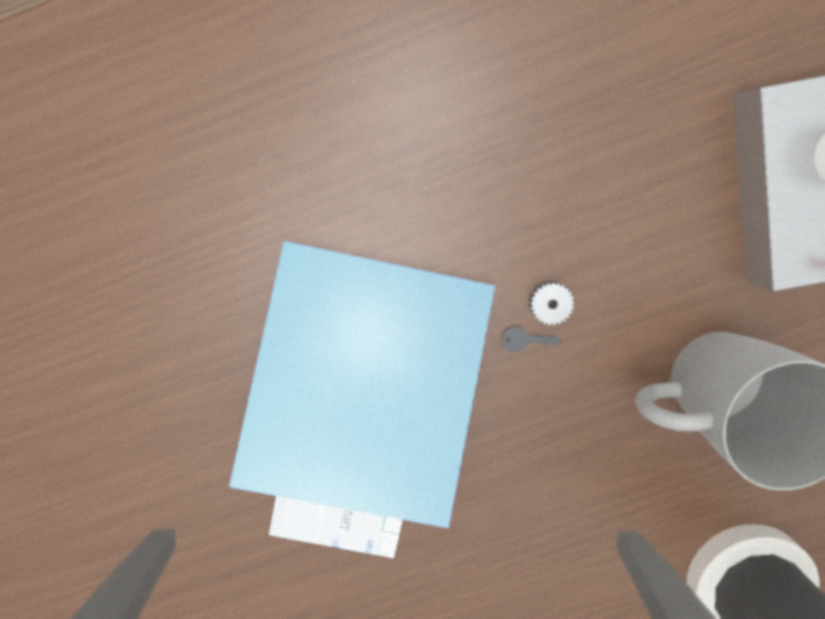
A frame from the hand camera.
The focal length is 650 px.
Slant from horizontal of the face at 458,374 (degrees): 17°
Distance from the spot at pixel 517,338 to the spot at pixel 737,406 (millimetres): 165 millimetres
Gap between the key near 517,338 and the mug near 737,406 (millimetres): 59 millimetres
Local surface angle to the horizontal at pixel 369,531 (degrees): 0°
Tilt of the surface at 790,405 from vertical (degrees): 6°
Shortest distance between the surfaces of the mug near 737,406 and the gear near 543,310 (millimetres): 66 millimetres
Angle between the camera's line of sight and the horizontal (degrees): 77°
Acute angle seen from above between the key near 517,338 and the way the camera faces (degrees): 88°
